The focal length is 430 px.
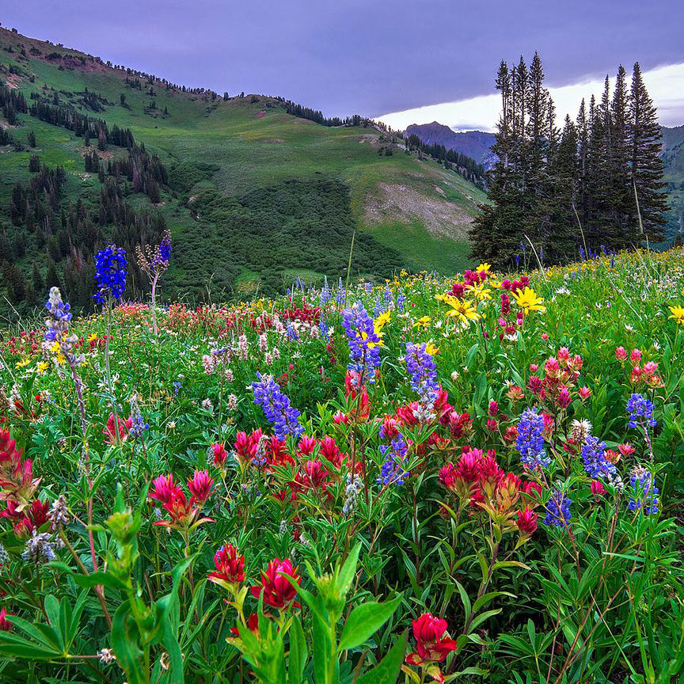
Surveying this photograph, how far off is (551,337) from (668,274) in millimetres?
5199

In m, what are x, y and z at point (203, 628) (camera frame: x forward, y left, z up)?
(1.40, 0.45, -0.92)

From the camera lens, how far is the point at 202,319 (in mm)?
8031

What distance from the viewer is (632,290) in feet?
18.3

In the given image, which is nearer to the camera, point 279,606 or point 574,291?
point 279,606

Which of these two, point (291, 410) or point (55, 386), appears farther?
point (55, 386)

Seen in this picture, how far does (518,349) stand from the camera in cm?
334

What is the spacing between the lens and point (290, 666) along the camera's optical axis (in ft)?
2.60

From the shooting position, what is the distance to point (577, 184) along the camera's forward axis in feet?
174

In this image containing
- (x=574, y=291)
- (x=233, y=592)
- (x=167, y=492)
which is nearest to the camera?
(x=233, y=592)

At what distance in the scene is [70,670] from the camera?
56.1 inches

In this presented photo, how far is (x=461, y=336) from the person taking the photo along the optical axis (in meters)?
3.76

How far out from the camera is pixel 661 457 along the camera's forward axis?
7.72ft

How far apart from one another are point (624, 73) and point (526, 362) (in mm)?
65239

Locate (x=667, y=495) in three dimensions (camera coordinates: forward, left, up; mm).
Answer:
(2197, -1647, -779)

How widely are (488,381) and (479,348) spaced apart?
42 cm

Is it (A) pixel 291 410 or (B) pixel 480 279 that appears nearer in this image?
(A) pixel 291 410

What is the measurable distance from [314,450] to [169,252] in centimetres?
584

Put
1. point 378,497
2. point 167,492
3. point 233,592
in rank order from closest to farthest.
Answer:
point 233,592, point 167,492, point 378,497

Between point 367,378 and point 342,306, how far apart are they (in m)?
3.33

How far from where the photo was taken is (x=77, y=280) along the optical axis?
75.8 m

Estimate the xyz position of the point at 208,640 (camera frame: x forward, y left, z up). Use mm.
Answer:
(1411, 433, -968)

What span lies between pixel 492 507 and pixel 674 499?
141 cm
